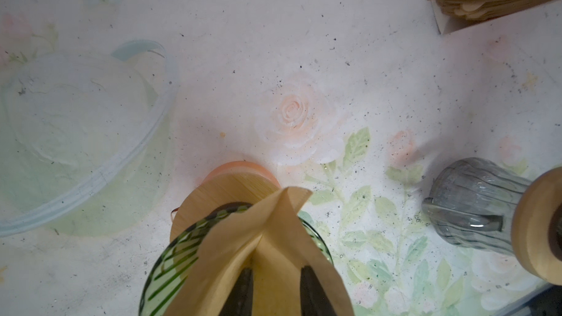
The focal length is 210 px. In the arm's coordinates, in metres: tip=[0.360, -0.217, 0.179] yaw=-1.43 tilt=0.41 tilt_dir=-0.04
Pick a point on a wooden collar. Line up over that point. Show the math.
Wooden collar: at (210, 192)
Going straight down, the gripper lands at: (265, 196)
Offset right in the image ≈ -0.044 m
Offset up in the image ≈ 0.026 m
Image right, in the arm's axes = (cos(yaw), sin(yaw)) = (cos(-1.43), sin(-1.43)) = (0.140, -0.990)
Image up, in the arm's axes = (-sin(yaw), cos(yaw)) = (0.990, 0.140)
Move = offset right * image right + offset up * image up = -0.044 * (0.140, -0.990) + 0.026 * (0.990, 0.140) = (0.020, 0.047) m
Target = tip + move = (0.360, -0.217) + (0.020, 0.047) = (0.380, -0.170) m
Length of the move = sqrt(0.020^2 + 0.047^2) = 0.051 m
Lined up already (within 0.02 m)? 0.051 >= 0.02, so no
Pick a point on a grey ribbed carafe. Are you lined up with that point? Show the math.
Grey ribbed carafe: at (469, 204)
Going straight down, the gripper lands at: (265, 196)
Offset right in the image ≈ 0.209 m
Offset up in the image ≈ 0.001 m
Image right, in the arm's axes = (cos(yaw), sin(yaw)) = (cos(-1.43), sin(-1.43)) = (0.140, -0.990)
Image up, in the arm's axes = (-sin(yaw), cos(yaw)) = (0.990, 0.140)
Move = offset right * image right + offset up * image up = 0.209 * (0.140, -0.990) + 0.001 * (0.990, 0.140) = (0.030, -0.207) m
Target = tip + move = (0.360, -0.217) + (0.030, -0.207) = (0.390, -0.424) m
Length of the move = sqrt(0.030^2 + (-0.207)^2) = 0.209 m
Lined up (within 0.02 m)? 0.209 >= 0.02, so no
